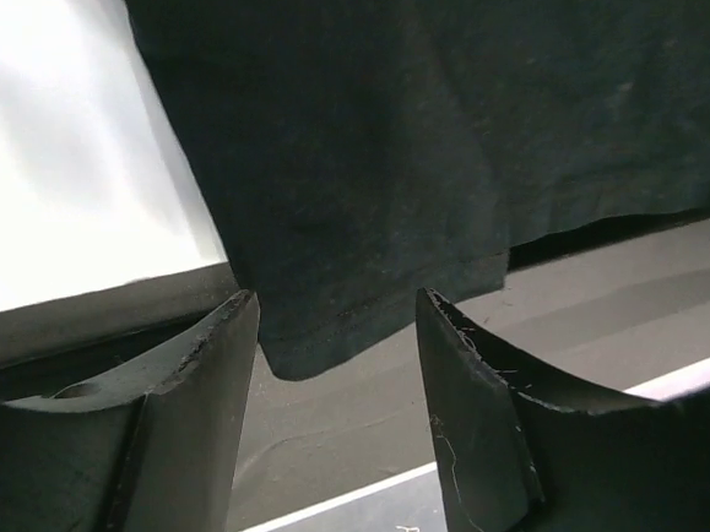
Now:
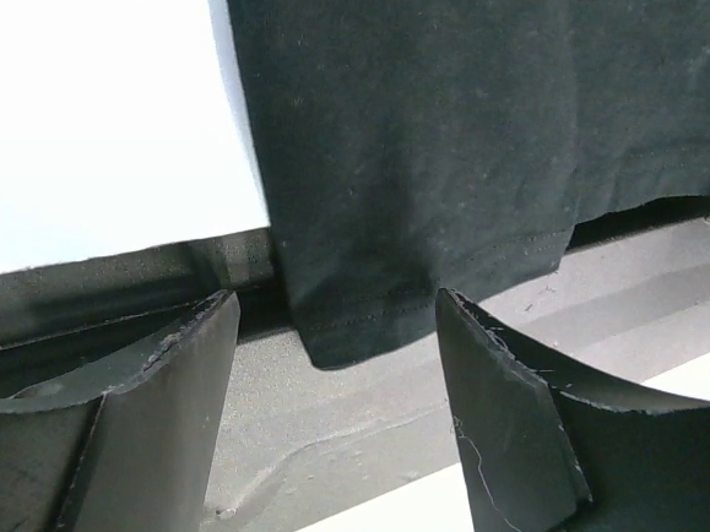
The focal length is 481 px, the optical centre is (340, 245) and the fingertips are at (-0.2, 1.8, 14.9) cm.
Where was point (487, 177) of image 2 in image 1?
[414, 212]
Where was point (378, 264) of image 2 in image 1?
[327, 290]
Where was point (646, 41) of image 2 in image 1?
[554, 86]
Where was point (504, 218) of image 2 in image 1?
[438, 245]
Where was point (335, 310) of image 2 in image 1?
[295, 331]
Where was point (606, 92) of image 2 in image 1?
[520, 133]
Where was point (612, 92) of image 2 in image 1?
[527, 132]
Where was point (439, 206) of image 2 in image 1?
[372, 235]
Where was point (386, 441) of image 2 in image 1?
[360, 438]
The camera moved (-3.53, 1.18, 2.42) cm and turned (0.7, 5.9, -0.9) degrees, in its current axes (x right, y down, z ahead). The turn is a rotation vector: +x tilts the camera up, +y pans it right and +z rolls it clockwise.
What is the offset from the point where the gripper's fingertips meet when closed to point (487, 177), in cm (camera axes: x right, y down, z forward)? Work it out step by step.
Match in image 1: (414, 212)
Lens distortion: small
Corrected for the turn = (414, 212) rotated by (-0.7, -5.9, 0.9) degrees = (364, 219)
Shift in x = 364 - 487 = -123 px
Pixels from centre = 364 - 340 = 24 px
Depth = (focal length * move right - pixels from centre * move ahead) / shift = (481 * (-3.53) - 24 * 2.42) / (-123) = (-1697.93 - 58.08) / (-123) = -1756.01 / (-123) = 14.3 cm
Right of the camera = (x - centre x) * depth / focal length = (487 - 340) * 14.3 / 481 = 4.4 cm
Down from the camera = (y - centre y) * depth / focal length = (177 - 245) * 14.3 / 481 = -2.0 cm
From the fingertips = (right, down, depth) - fingertips = (4.4, -2.0, 14.3) - (-0.2, 1.8, 14.9) = (4.6, -3.8, -0.6) cm
Is that point where the fingertips would close? no
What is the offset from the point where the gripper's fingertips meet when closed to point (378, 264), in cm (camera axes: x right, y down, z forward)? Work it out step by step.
Match in image 1: (327, 290)
Lens distortion: small
Corrected for the turn = (327, 290) rotated by (-0.7, -5.9, 0.9) degrees = (276, 296)
Shift in x = 276 - 378 = -102 px
Pixels from centre = 276 - 340 = -64 px
Depth = (focal length * move right - pixels from centre * move ahead) / shift = (481 * (-3.53) - (-64) * 2.42) / (-102) = (-1697.93 - (-154.88)) / (-102) = -1543.05 / (-102) = 15.1 cm
Right of the camera = (x - centre x) * depth / focal length = (378 - 340) * 15.1 / 481 = 1.2 cm
Down from the camera = (y - centre y) * depth / focal length = (264 - 245) * 15.1 / 481 = 0.6 cm
From the fingertips = (right, down, depth) - fingertips = (1.2, 0.6, 15.1) - (-0.2, 1.8, 14.9) = (1.4, -1.2, 0.2) cm
Is that point where the fingertips would close? maybe
